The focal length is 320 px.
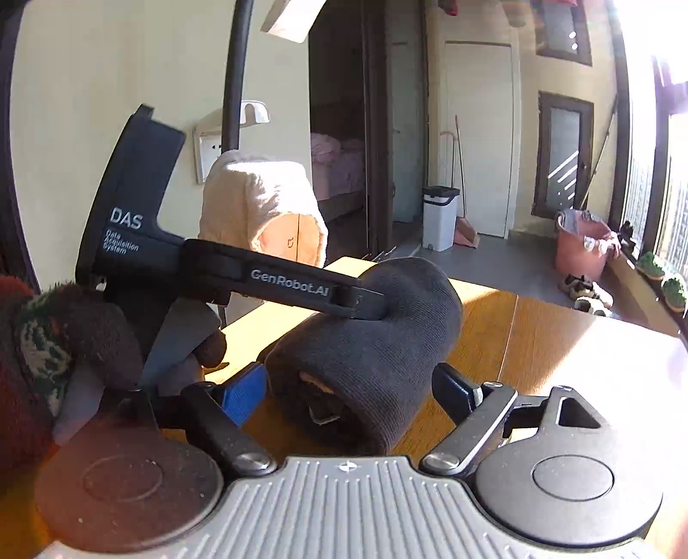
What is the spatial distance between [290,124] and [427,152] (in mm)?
1784

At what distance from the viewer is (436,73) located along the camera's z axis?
1.929 m

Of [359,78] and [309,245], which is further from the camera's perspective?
[359,78]

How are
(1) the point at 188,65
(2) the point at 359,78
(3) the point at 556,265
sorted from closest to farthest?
(1) the point at 188,65 → (2) the point at 359,78 → (3) the point at 556,265

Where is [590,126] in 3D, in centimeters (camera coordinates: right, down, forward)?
(175.5, -122.3, 163.6)

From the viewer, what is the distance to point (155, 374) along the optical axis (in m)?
0.141

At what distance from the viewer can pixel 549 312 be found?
366 millimetres

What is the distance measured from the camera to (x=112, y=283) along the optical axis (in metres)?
0.118

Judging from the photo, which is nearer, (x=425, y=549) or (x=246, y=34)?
(x=425, y=549)

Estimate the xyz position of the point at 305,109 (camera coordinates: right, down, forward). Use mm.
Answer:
(-129, -495, 766)

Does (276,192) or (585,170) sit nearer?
(276,192)

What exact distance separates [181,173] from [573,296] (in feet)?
5.645

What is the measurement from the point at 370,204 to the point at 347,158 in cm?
69.9

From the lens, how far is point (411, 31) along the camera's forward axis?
68.55 inches

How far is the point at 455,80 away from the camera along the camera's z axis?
1901mm

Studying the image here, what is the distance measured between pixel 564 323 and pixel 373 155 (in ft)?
4.601

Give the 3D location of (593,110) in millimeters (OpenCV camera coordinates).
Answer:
(1769, -1335, 1561)

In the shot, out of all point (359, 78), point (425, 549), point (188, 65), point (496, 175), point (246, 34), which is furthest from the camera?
point (496, 175)

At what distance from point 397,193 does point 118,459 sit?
2266 millimetres

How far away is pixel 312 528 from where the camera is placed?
0.133ft

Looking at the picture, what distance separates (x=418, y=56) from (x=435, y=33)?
25.9cm

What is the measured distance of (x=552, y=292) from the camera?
1.499 metres

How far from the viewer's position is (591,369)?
263 millimetres
